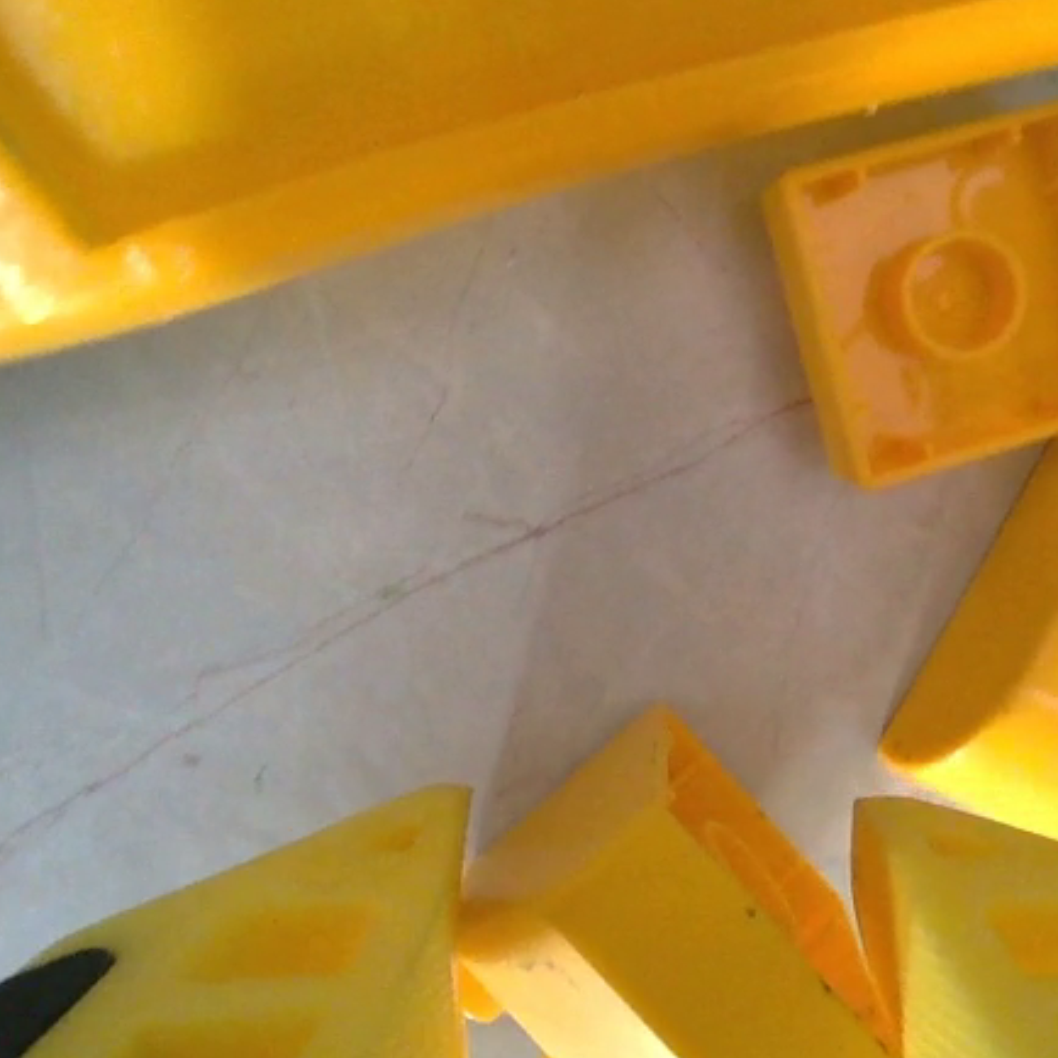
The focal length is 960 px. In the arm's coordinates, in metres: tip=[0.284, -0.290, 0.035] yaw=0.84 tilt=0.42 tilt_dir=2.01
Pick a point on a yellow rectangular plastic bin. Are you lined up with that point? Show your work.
Yellow rectangular plastic bin: at (176, 101)
Going straight down, the gripper lands at: (676, 845)
Error right in the image ≈ -0.034 m
Error up in the image ≈ 0.061 m
Image right, in the arm's axes = (cos(yaw), sin(yaw)) = (cos(0.84), sin(0.84)) = (0.667, 0.745)
Image up, in the arm's axes = (-sin(yaw), cos(yaw)) = (-0.745, 0.667)
Move = error right × image right + error up × image up = -0.034 × (0.667, 0.745) + 0.061 × (-0.745, 0.667) = (-0.068, 0.015) m
Target = tip + move = (0.284, -0.290) + (-0.068, 0.015) = (0.216, -0.275) m
Distance to move = √((-0.068)² + 0.015²) = 0.070 m
Lined up (within 0.02 m)? 0.070 ≥ 0.02, so no
